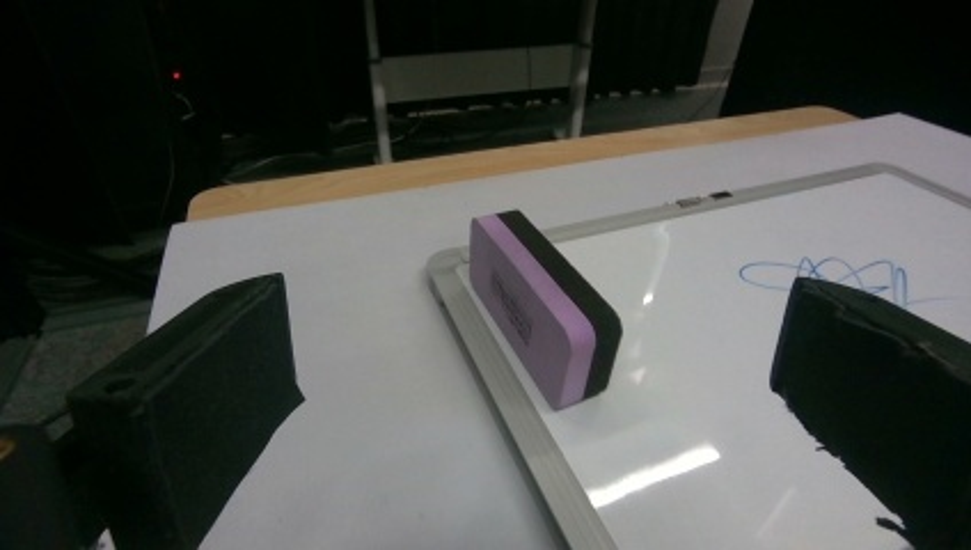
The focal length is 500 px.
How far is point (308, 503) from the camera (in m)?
0.21
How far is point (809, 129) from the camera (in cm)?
55.7
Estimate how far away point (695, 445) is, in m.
0.22
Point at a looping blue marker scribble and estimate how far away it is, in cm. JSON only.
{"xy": [878, 278], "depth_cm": 32.6}
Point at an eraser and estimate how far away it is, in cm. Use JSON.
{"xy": [557, 321], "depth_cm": 21.5}
